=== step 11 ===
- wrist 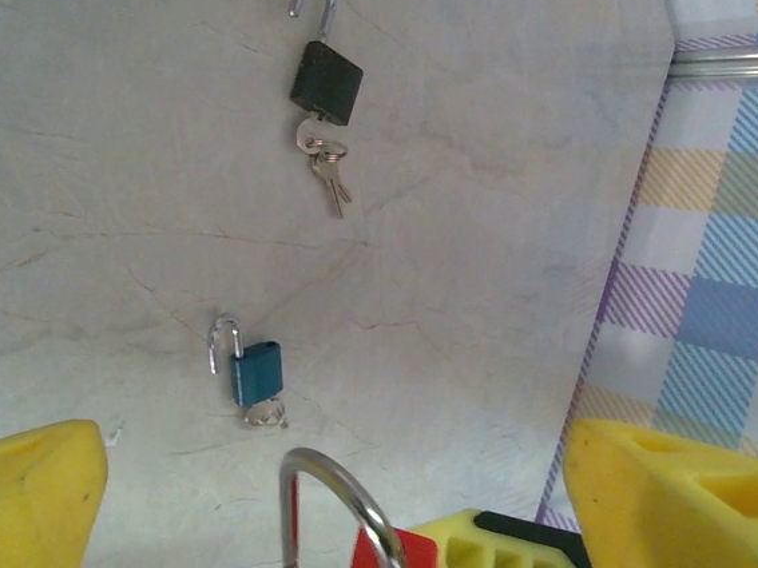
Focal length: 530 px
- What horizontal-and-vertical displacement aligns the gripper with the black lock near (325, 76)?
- left 2 mm and up 38 mm
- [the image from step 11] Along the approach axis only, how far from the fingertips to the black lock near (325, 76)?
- 181 mm
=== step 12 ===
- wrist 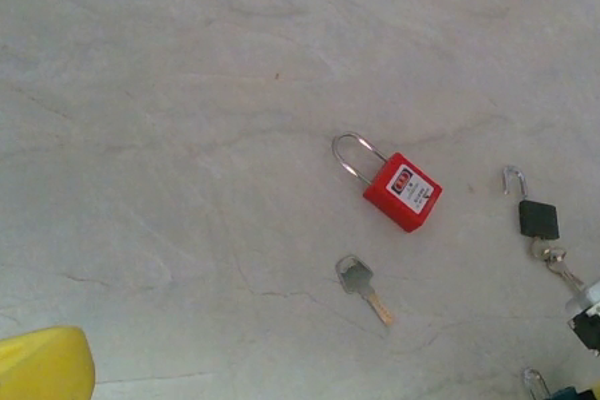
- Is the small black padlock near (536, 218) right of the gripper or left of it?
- right
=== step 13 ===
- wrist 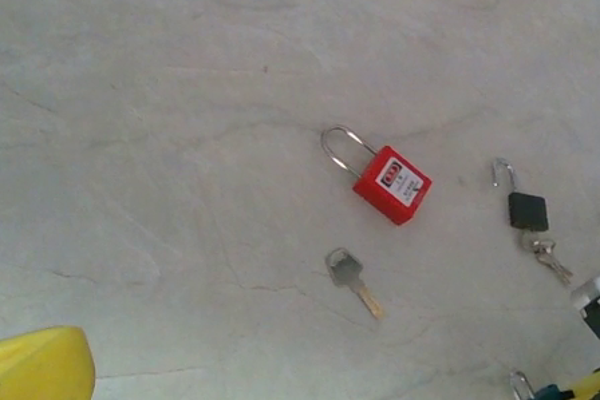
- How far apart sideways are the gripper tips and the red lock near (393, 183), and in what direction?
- right 30 mm
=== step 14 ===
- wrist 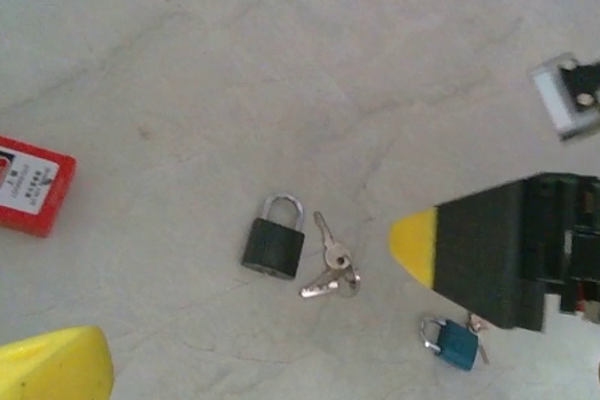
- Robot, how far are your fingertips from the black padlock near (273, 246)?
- 214 mm
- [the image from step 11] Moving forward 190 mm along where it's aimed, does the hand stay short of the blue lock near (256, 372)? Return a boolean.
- false
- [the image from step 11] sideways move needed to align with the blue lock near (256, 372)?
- left 34 mm
